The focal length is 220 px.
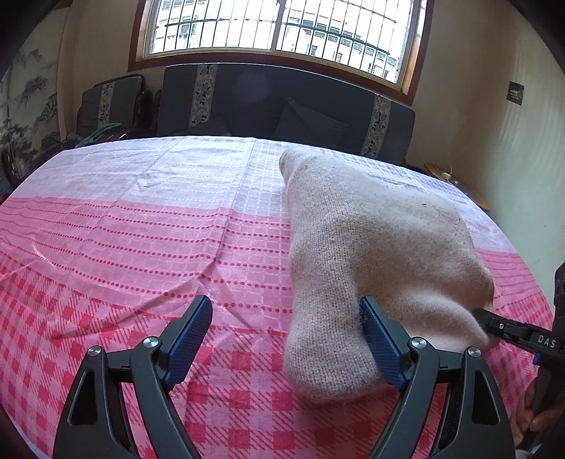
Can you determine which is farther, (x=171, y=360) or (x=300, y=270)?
(x=300, y=270)

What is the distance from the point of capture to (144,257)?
6.42 inches

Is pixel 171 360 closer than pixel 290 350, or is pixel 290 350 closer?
pixel 171 360

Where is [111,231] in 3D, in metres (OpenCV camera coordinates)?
(-0.179, -0.007, 0.175)

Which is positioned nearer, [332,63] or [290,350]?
[290,350]

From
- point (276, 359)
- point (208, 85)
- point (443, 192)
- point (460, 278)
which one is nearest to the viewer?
point (276, 359)

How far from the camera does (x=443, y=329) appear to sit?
119mm

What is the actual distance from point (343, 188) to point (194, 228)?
0.471 ft

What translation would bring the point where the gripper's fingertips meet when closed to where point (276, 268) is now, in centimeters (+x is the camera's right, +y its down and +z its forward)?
(-0.6, -0.9, 5.5)

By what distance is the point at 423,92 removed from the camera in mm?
1038

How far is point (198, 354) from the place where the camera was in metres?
0.12

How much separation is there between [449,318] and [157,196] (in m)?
0.32

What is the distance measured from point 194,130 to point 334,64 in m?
0.99

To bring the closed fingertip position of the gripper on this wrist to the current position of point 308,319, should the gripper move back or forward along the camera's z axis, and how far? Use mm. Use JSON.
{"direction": "back", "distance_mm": 27}

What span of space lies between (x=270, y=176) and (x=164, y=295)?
23.0 cm

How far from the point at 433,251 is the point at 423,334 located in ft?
0.26

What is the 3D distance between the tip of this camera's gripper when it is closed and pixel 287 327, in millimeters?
34

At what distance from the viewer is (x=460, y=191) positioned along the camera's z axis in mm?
546

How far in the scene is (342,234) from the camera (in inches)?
5.24

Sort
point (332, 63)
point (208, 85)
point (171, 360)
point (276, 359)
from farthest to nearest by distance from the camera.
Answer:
point (332, 63)
point (208, 85)
point (276, 359)
point (171, 360)

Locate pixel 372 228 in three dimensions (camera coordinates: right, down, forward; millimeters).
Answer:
(60, -6, 139)

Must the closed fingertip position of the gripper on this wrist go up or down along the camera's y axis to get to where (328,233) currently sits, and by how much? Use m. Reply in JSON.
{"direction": "up", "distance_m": 0.038}

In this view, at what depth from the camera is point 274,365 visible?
12.4 centimetres

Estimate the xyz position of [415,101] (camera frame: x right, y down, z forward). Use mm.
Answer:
(933, -968, 1090)

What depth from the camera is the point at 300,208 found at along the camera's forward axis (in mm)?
170

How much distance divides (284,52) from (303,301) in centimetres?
151.5

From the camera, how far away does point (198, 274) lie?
16.1 cm
